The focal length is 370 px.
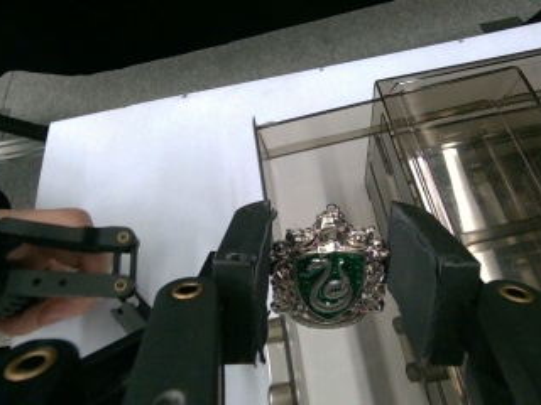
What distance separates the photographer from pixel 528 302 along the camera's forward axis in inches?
2.43

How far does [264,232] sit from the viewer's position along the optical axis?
0.274 ft

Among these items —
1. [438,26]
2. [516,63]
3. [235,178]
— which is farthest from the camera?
[438,26]

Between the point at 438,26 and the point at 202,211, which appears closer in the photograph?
the point at 202,211

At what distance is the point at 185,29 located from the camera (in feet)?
3.435

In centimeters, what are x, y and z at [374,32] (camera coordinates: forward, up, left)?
(109.8, 51.8, -31.7)

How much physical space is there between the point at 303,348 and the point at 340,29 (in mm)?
1111

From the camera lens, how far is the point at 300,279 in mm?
89

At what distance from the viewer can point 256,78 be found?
1.101 metres

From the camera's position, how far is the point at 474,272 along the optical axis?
0.066m

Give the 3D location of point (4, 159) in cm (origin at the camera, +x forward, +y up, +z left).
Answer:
(124.0, 14.0, 86.5)

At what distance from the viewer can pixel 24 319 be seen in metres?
0.218

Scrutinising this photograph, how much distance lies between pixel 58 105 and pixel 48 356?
4.595ft

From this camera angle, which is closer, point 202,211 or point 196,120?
point 202,211

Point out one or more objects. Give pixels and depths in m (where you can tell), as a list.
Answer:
- smoky clear organizer box (474, 159)
- silver badge (327, 269): 0.088 m

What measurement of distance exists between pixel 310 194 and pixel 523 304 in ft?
0.718

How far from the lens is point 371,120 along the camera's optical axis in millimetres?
195

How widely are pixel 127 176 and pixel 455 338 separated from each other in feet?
0.954
